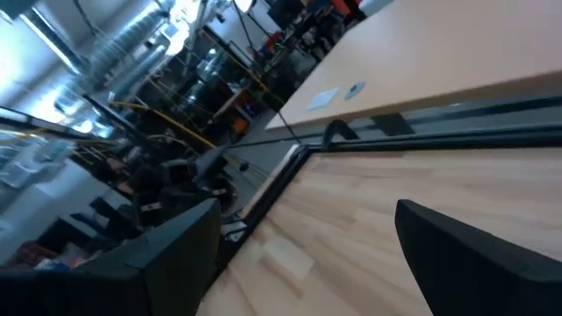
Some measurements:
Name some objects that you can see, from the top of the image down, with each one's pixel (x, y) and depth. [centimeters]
silver ventilation duct: [34, 19]; 299.7 cm
silver ventilation duct: [107, 54]; 412.2 cm
grey round disc: [357, 87]; 81.9 cm
silver ventilation duct: [119, 89]; 469.0 cm
white paper sheet: [323, 98]; 100.7 cm
silver ventilation duct: [8, 152]; 405.5 cm

